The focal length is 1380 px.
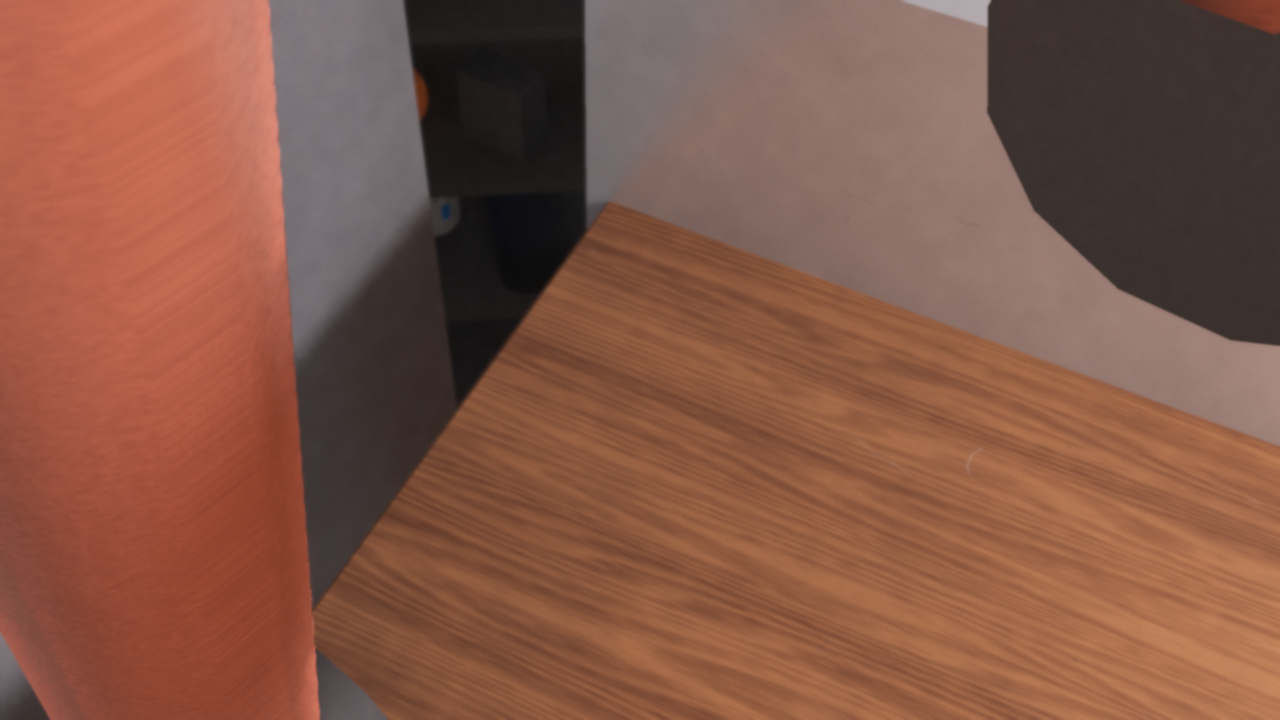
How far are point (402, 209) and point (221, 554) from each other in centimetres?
51.4

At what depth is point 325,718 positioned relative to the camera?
0.330 meters

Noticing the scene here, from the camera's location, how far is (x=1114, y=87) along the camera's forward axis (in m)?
0.154

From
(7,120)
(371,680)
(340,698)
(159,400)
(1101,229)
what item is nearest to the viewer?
(7,120)

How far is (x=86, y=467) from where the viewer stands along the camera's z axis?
0.149m

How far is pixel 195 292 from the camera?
0.136 meters

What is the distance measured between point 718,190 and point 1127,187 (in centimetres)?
41.8

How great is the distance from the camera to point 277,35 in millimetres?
534

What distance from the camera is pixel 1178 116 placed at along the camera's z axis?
15.2cm

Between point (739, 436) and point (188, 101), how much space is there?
0.427 metres

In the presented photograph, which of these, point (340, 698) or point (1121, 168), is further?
point (340, 698)

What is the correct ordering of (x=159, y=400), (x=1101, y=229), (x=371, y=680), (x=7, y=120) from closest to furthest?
(x=7, y=120), (x=159, y=400), (x=1101, y=229), (x=371, y=680)

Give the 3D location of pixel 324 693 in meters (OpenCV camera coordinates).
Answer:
(-0.076, 0.080, 0.332)

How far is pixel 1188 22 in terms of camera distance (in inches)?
5.67

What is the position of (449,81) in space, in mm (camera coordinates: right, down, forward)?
(-197, -288, 1422)

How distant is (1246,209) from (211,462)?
0.401 feet

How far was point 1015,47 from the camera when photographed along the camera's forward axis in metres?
0.158

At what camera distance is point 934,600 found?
0.490 meters

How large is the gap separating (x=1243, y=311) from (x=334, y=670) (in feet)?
0.786

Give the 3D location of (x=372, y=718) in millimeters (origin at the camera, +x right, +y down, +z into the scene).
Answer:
(-65, 88, 337)

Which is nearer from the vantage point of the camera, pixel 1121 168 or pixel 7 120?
pixel 7 120
